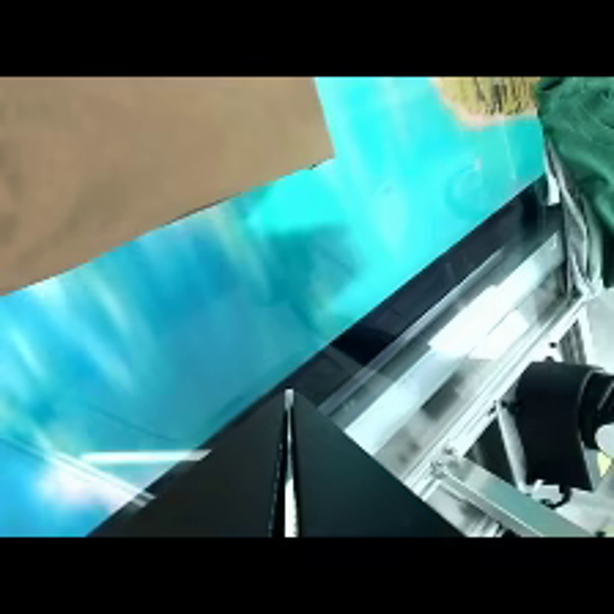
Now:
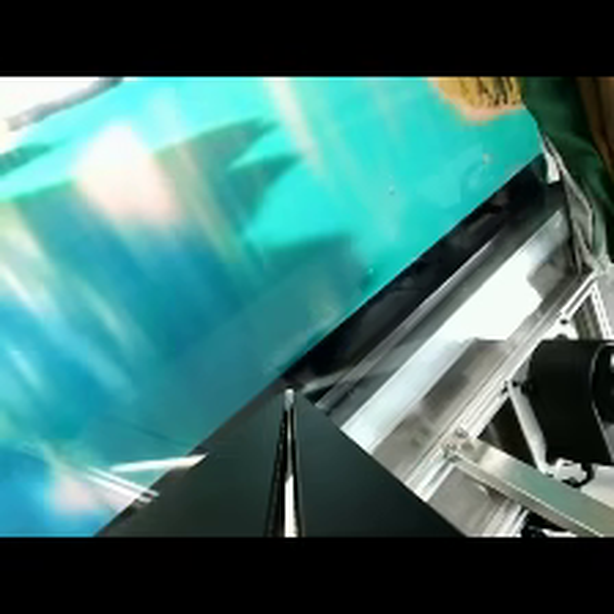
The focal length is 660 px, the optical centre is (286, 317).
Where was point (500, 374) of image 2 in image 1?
[489, 393]
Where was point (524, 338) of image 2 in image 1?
[514, 359]
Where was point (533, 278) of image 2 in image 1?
[525, 299]
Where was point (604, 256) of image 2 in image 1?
[597, 281]
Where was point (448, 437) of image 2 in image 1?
[436, 453]
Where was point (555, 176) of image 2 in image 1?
[555, 198]
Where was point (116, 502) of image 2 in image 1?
[107, 501]
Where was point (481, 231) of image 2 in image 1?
[479, 249]
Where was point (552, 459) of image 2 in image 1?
[532, 480]
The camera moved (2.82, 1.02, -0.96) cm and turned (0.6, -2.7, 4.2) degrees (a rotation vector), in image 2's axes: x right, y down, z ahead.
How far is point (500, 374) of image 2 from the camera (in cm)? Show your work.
Match in image 1: (489, 393)
Lens distortion: small
Without the rotation = (489, 393) rotated by (-0.6, 2.7, -4.2) degrees = (529, 385)
Parallax in x = 529 - 500 = 29 px
Pixels from centre = 529 - 286 = 243 px
Depth = (focal length × move right - pixels from centre × move ahead) / parallax = (660 × 2.82 - 243 × (-0.96)) / 29 = (1861.2 - (-233.28)) / 29 = 2094.48 / 29 = 72.2 cm
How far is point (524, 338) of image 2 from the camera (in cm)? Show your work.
Match in image 1: (514, 359)
Lens distortion: small
Without the rotation = (514, 359) rotated by (-0.6, 2.7, -4.2) degrees = (552, 348)
Parallax in x = 552 - 524 = 28 px
Pixels from centre = 552 - 286 = 266 px
Depth = (focal length × move right - pixels from centre × move ahead) / parallax = (660 × 2.82 - 266 × (-0.96)) / 28 = (1861.2 - (-255.36)) / 28 = 2116.56 / 28 = 75.6 cm
